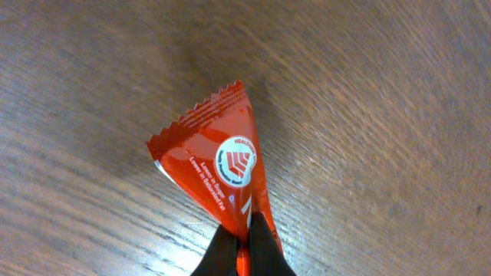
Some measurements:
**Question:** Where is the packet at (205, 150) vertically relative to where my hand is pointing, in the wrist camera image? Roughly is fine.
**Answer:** 39 mm up

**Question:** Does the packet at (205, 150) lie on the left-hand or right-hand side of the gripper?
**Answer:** left

